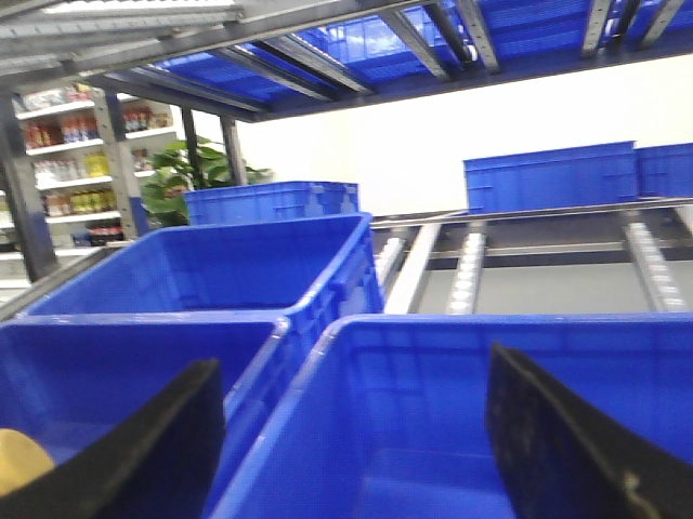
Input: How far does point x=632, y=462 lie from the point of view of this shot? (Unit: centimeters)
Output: 7.2 cm
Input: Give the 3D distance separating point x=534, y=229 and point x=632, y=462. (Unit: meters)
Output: 1.107 m
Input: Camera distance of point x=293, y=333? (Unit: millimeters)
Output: 568 mm
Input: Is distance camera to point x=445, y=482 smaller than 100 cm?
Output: yes
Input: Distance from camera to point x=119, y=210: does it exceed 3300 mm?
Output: no
